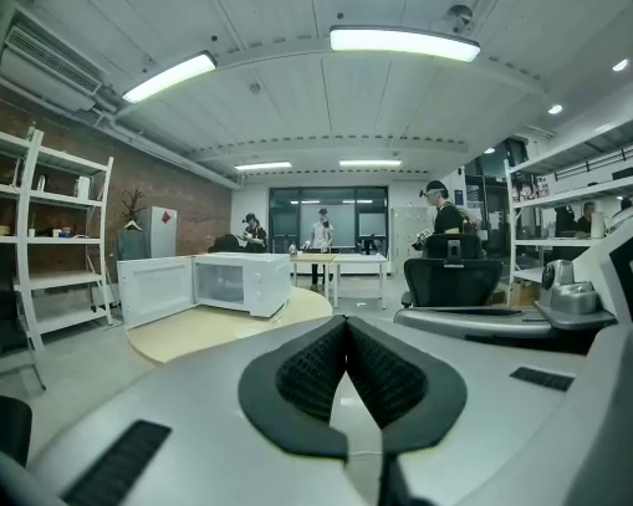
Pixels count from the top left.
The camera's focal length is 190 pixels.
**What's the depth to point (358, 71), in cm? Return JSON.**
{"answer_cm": 142.7}

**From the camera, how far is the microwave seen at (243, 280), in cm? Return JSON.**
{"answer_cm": 85.9}

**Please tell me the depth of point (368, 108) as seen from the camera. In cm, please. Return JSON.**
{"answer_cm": 206.5}

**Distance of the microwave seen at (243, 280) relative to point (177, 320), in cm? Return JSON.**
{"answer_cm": 33.9}

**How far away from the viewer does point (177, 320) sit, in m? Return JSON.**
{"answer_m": 0.722}

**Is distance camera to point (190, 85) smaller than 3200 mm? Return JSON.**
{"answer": true}

